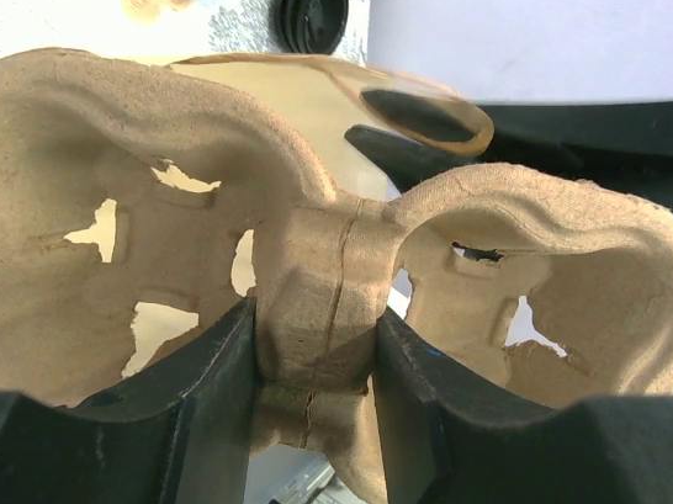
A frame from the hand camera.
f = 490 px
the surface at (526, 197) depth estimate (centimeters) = 12.0
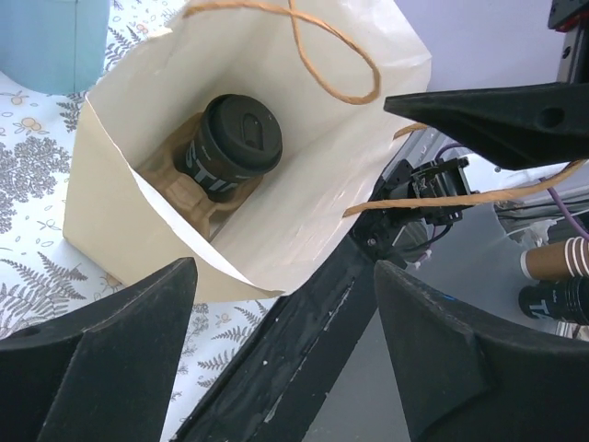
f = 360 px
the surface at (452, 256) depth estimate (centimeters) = 65.1
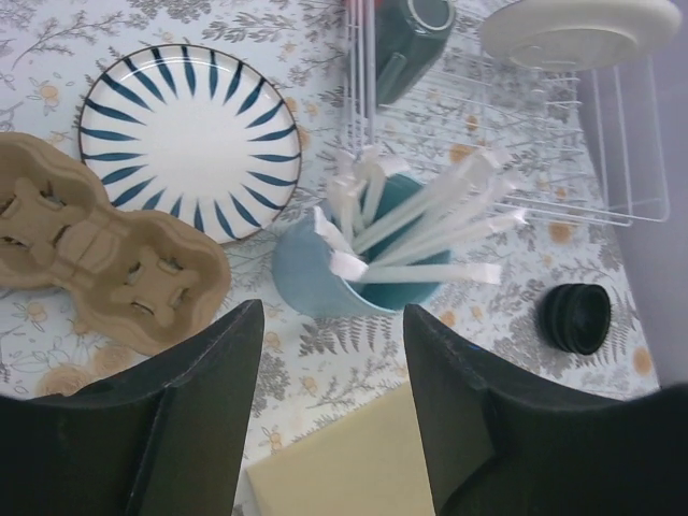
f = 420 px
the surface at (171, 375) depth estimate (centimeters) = 8.2
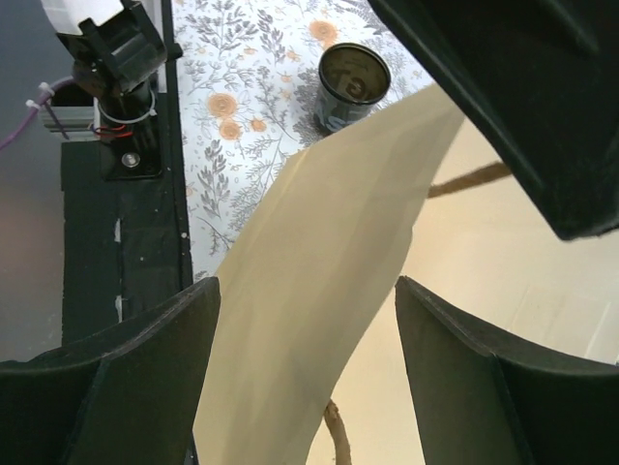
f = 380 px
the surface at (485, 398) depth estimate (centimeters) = 7.3
